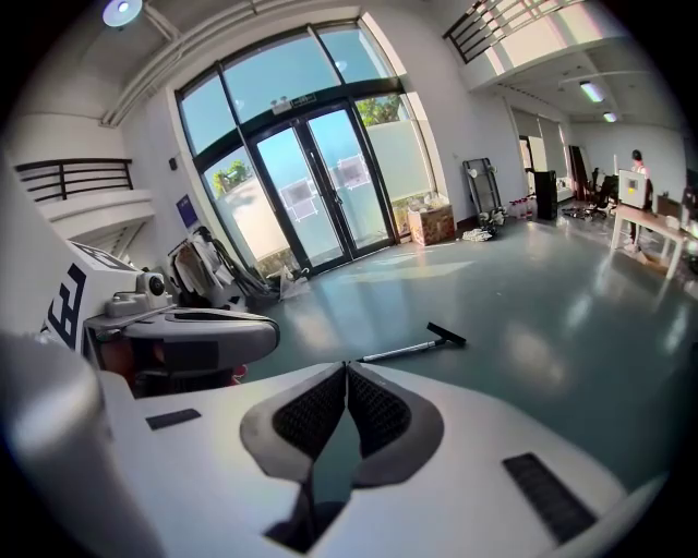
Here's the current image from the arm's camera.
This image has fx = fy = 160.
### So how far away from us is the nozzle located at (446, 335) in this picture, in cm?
93.5 cm.

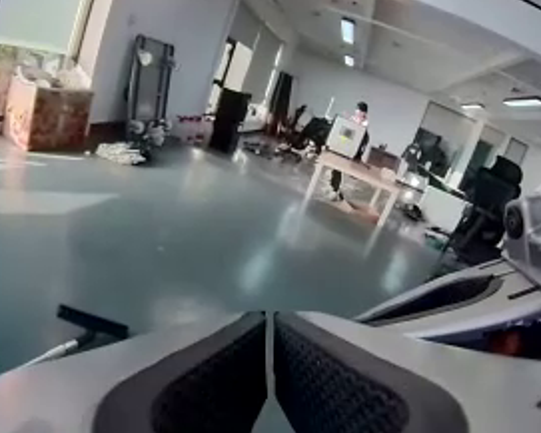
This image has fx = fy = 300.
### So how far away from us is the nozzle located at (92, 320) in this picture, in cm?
96.9 cm.

